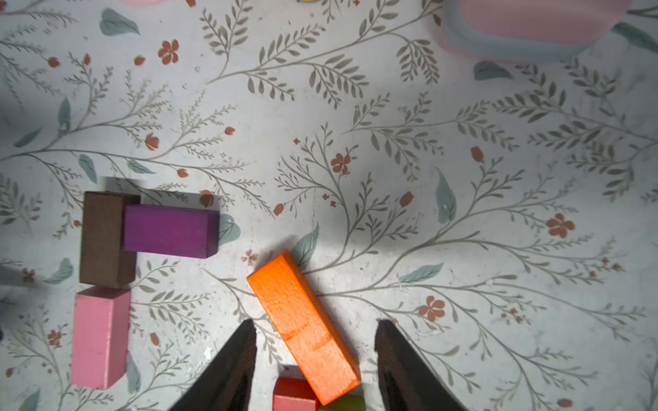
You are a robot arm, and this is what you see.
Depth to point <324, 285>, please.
Around 15.7 cm
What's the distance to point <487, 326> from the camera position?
Around 14.7 cm
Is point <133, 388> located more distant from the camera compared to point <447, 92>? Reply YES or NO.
YES
